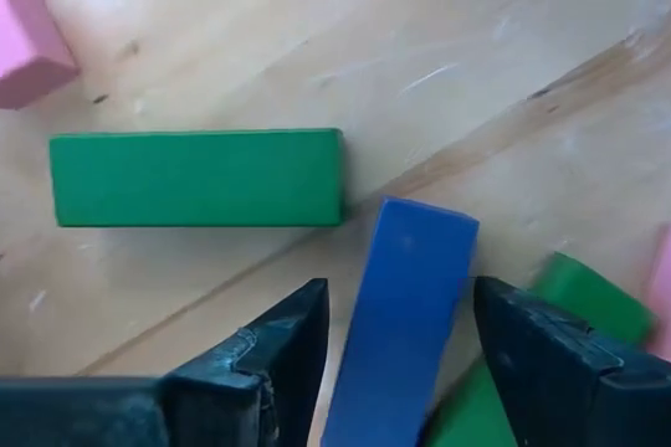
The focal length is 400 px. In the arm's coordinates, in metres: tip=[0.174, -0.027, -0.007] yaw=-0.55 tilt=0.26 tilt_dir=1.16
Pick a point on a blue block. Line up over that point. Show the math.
Blue block: at (398, 309)
Going straight down, the gripper lands at: (408, 297)
Offset right in the image ~ -0.003 m
Offset up in the image ~ 0.001 m
Image right, in the arm's axes = (cos(yaw), sin(yaw)) = (cos(-0.55), sin(-0.55)) = (0.853, -0.523)
Image up, in the arm's axes = (-sin(yaw), cos(yaw)) = (0.523, 0.853)
Move = offset right * image right + offset up * image up = -0.003 * (0.853, -0.523) + 0.001 * (0.523, 0.853) = (-0.002, 0.002) m
New position = tip + move = (0.174, -0.027) + (-0.002, 0.002) = (0.172, -0.025) m
Length of the move = sqrt((-0.002)**2 + 0.002**2) = 0.003 m
Already lined up (within 0.02 m)? 0.003 < 0.02, so yes
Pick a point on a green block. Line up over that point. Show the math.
Green block: at (587, 298)
Going straight down, the gripper lands at: (408, 297)
Offset right in the image ~ 0.043 m
Offset up in the image ~ 0.003 m
Image right, in the arm's axes = (cos(yaw), sin(yaw)) = (cos(-0.55), sin(-0.55)) = (0.853, -0.523)
Image up, in the arm's axes = (-sin(yaw), cos(yaw)) = (0.523, 0.853)
Move = offset right * image right + offset up * image up = 0.043 * (0.853, -0.523) + 0.003 * (0.523, 0.853) = (0.038, -0.020) m
New position = tip + move = (0.174, -0.027) + (0.038, -0.020) = (0.212, -0.047) m
Length of the move = sqrt(0.038**2 + (-0.020)**2) = 0.043 m
Already lined up (within 0.02 m)? 0.043 >= 0.02, so no
